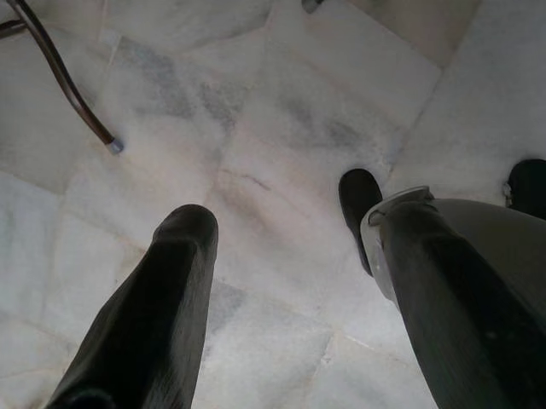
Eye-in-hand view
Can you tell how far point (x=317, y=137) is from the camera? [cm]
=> About 60.3 cm.
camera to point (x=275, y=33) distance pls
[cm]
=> Close to 59.9 cm.
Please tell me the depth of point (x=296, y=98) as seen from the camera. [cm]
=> 60.1 cm, roughly.
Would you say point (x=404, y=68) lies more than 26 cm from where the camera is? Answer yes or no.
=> Yes
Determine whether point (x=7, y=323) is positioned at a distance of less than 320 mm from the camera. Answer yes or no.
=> No
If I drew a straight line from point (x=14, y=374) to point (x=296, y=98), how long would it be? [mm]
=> Estimated: 830 mm.
